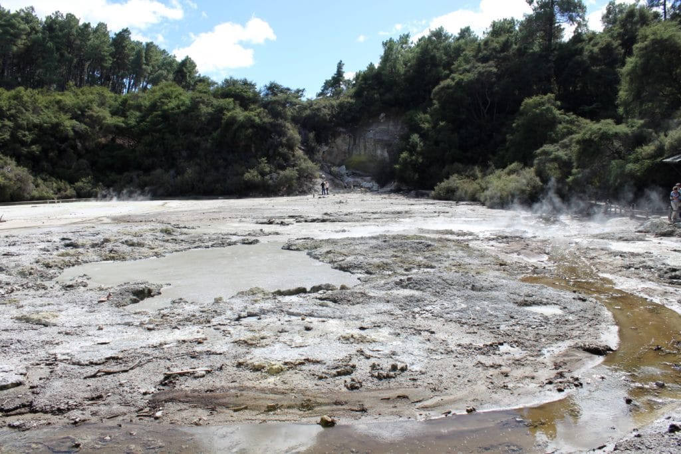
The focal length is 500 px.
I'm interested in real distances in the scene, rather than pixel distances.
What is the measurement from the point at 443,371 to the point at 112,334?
14.8 ft

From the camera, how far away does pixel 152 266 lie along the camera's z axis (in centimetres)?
1217

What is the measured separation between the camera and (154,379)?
18.0 feet

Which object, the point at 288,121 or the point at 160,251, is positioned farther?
the point at 288,121

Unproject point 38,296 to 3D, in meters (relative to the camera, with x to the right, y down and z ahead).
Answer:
(-5.40, 1.25, 8.98)

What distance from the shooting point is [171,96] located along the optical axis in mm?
46312

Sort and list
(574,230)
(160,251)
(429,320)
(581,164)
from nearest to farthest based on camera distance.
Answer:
1. (429,320)
2. (160,251)
3. (574,230)
4. (581,164)

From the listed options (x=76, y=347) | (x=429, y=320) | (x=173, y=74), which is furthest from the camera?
(x=173, y=74)

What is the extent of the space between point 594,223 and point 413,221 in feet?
23.1

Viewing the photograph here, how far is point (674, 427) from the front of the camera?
4441 millimetres

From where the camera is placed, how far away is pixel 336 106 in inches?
2069

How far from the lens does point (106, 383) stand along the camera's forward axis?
5.39 metres

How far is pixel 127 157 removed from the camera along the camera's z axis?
42562 mm

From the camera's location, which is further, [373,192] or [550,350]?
[373,192]

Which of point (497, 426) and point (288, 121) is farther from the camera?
point (288, 121)

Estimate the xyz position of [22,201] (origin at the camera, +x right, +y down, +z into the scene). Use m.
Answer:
(-21.25, -1.69, 33.56)

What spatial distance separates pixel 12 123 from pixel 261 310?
38.4 meters

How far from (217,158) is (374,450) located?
138 ft

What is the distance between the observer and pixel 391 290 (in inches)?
364

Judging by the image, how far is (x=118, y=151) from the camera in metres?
42.8

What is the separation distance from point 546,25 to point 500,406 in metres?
48.3

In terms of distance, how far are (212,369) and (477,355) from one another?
3194mm

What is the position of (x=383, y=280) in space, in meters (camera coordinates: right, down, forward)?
(0.87, 1.08, 10.16)
